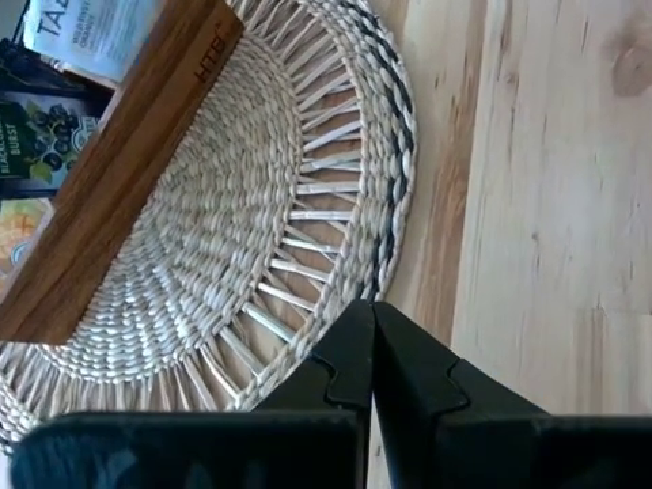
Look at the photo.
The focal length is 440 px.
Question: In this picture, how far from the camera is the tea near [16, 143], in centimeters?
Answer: Estimated at 24.3cm.

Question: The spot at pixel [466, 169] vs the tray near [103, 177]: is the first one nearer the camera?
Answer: Yes

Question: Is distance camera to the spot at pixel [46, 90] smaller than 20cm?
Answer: No

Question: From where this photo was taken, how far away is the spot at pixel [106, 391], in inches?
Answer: The camera is 10.3in from the spot at pixel [106, 391].

